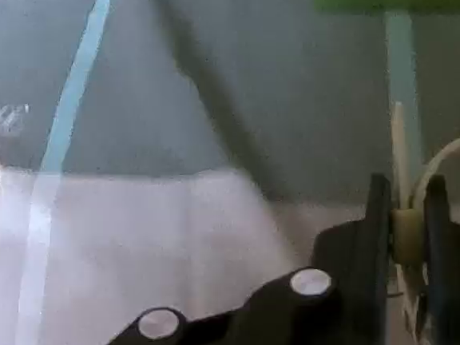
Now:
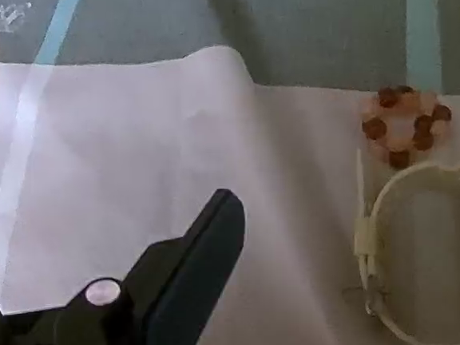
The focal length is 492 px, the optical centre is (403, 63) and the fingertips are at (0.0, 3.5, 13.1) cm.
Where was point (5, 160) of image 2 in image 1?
[22, 266]
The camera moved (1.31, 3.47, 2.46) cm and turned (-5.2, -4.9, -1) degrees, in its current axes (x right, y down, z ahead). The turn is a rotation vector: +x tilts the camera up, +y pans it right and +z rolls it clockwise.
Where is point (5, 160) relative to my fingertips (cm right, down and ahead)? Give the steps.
Same point in image 1: (22, 266)
Lens distortion: large, but it mostly cancels out here
Without the rotation = (22, 266) rotated by (5.2, 4.9, 1) degrees = (93, 200)
Parallax in x = 93 - 5 = 88 px
Pixels from centre = 93 - 403 = -310 px
Depth = (focal length * move right - pixels from centre * move ahead) / parallax = (492 * 1.31 - (-310) * 2.46) / 88 = (644.52 - (-762.6)) / 88 = 1407.12 / 88 = 16.0 cm
Right of the camera ≈ -17.5 cm
Down from the camera ≈ 4.3 cm
From the fingertips = (right, down, depth) - fingertips = (-17.5, 4.3, 16.0) - (0.0, 3.5, 13.1) = (-17.5, 0.8, 2.9) cm
Between the fingers? no
